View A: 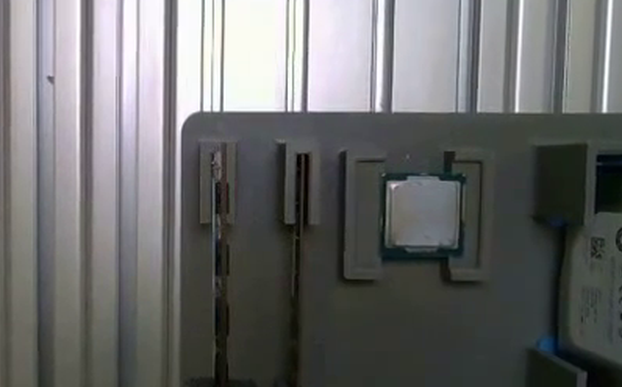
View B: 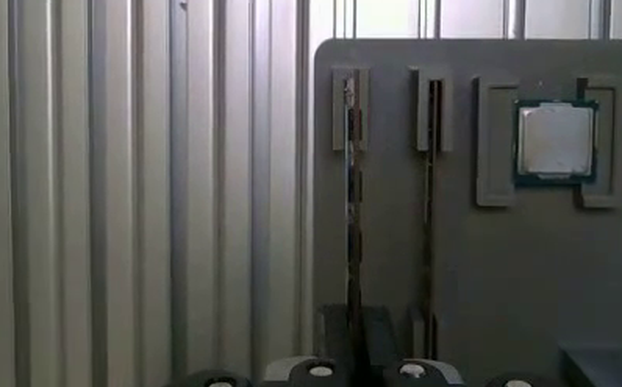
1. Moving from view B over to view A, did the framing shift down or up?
Up
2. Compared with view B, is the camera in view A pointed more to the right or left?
Right
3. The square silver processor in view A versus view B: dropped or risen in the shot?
Dropped
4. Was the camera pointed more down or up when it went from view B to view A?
Up
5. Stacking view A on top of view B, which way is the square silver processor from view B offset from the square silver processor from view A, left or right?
Right
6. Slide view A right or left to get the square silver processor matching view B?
Right
